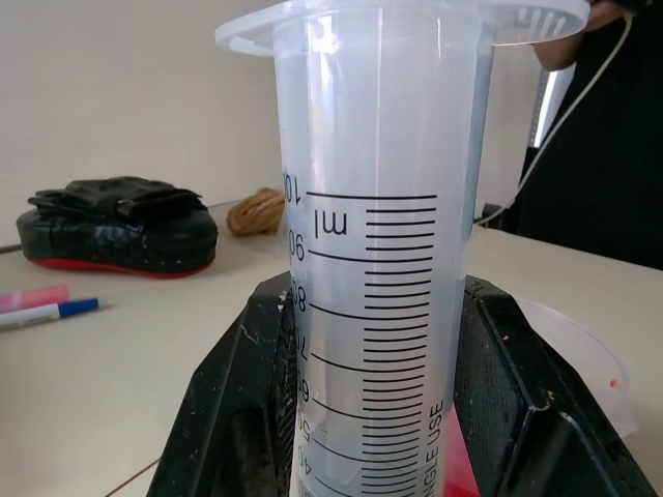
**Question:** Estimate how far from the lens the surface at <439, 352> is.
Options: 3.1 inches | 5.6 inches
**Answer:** 3.1 inches

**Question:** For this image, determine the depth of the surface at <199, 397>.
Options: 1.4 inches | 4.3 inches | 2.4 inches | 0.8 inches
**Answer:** 2.4 inches

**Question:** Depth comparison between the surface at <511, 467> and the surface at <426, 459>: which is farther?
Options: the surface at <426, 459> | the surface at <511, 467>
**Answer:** the surface at <426, 459>

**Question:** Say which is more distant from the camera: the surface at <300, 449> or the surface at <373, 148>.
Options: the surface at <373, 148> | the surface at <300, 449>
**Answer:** the surface at <300, 449>

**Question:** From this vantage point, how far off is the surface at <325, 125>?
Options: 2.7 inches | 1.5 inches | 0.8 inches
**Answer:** 2.7 inches

